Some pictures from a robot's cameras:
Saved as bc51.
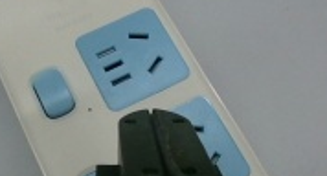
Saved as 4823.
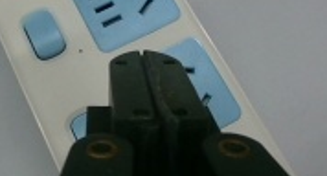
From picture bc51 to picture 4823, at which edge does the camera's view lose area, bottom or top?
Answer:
top
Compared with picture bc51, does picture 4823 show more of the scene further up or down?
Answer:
down
